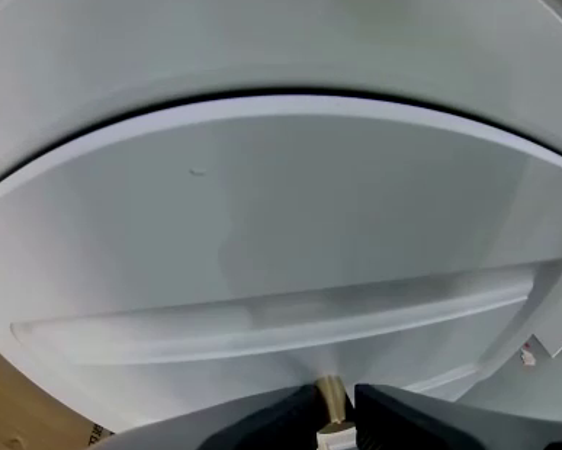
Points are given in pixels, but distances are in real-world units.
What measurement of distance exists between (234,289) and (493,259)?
107 mm

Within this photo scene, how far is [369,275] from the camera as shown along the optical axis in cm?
6.9

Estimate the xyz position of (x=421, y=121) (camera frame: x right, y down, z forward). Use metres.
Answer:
(0.033, -0.028, 0.048)

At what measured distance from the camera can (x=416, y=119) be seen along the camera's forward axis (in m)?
0.05

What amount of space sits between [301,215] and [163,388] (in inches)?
4.33

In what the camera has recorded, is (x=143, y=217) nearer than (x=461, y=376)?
Yes

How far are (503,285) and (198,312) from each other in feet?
0.49

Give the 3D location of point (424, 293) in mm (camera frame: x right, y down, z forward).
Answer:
(63, 28, 79)

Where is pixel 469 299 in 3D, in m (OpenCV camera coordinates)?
(0.093, 0.033, 0.079)

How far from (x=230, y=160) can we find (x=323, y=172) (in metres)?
0.02

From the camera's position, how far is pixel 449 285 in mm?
78

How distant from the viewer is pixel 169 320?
76 millimetres

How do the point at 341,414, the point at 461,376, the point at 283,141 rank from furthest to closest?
the point at 461,376
the point at 341,414
the point at 283,141

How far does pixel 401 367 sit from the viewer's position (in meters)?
0.09

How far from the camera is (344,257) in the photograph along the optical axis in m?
0.07

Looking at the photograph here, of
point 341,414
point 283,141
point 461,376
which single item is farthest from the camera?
point 461,376

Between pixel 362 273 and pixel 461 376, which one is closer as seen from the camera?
pixel 362 273

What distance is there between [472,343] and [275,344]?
12.1 cm

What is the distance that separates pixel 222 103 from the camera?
47mm

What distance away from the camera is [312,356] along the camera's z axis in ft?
0.27

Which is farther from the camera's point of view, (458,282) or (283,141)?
(458,282)

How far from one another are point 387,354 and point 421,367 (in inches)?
1.41

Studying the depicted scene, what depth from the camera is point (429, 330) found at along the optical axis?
0.265 ft
